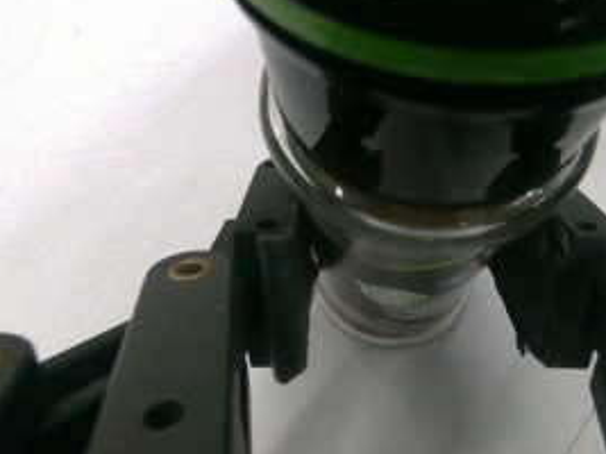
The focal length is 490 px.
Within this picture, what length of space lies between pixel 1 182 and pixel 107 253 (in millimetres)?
40

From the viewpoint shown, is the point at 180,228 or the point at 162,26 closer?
the point at 180,228

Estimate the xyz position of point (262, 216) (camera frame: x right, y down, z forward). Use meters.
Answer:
(-0.005, -0.001, 0.071)

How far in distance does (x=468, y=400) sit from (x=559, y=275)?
0.214ft

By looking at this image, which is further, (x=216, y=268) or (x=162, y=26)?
(x=162, y=26)

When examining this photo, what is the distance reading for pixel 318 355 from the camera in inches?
4.88

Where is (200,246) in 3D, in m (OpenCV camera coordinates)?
(-0.027, 0.005, 0.139)

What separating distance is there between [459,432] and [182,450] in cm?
9.3

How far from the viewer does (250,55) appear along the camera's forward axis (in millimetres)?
163

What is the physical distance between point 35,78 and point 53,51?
0.011 m

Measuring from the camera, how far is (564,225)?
0.064m

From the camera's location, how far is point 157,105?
159mm

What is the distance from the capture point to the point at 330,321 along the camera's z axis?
0.411ft

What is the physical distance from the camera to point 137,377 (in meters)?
0.047

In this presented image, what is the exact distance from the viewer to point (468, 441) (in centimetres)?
11.2

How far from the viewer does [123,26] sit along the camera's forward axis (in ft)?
0.567

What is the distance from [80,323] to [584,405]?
129mm

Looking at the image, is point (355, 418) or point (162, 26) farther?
point (162, 26)

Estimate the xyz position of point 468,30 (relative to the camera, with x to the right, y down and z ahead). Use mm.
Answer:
(9, -11, 27)

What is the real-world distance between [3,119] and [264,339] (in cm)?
13.3

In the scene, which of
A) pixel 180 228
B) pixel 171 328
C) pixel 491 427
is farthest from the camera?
pixel 180 228

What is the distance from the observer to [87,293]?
0.449 ft

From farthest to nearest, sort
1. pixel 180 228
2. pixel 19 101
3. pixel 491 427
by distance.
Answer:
pixel 19 101, pixel 180 228, pixel 491 427
